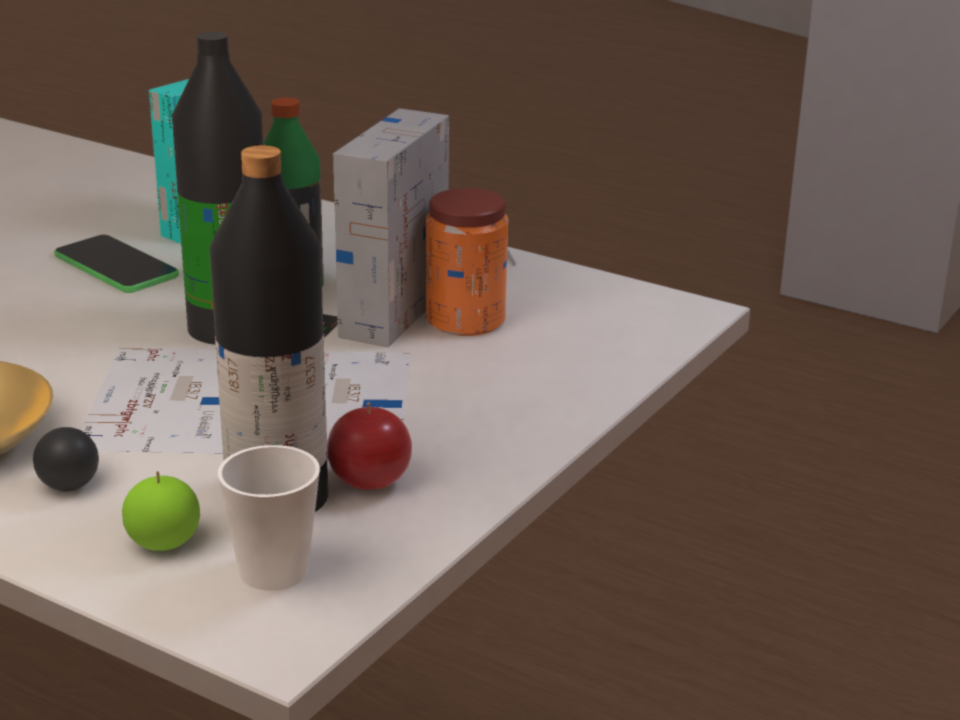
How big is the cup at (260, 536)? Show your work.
Physical size ≈ 11.3 cm
Edges: (255, 588), (271, 445)
Size in pixels = √((271 - 255)² + (588 - 445)²) = 144 px
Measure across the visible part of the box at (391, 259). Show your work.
Physical size ≈ 24.2 cm
Edges: (391, 114), (391, 345)
Size in pixels = 345 - 114 = 231 px
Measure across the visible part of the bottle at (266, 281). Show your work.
Physical size ≈ 24.3 cm
Edges: (262, 146), (271, 444)
Size in pixels = √((271 - 262)² + (444 - 146)²) = 298 px
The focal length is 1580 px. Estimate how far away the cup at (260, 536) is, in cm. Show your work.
Depth = focal length · physical size / size in pixels = 1580 · 11.3 / 144 = 124.0 cm
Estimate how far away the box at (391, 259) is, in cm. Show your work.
Depth = focal length · physical size / size in pixels = 1580 · 24.2 / 231 = 165.5 cm
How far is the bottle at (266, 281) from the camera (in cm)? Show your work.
Depth = focal length · physical size / size in pixels = 1580 · 24.3 / 298 = 128.8 cm
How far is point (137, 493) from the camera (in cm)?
125.9
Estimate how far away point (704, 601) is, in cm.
235.3
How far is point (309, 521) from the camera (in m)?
1.221
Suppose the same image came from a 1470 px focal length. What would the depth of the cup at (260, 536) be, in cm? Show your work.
Depth = focal length · physical size / size in pixels = 1470 · 11.3 / 144 = 115.4 cm
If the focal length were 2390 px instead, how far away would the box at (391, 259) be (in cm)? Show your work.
Depth = focal length · physical size / size in pixels = 2390 · 24.2 / 231 = 250.4 cm
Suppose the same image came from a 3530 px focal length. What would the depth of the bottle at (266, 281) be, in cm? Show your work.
Depth = focal length · physical size / size in pixels = 3530 · 24.3 / 298 = 287.8 cm
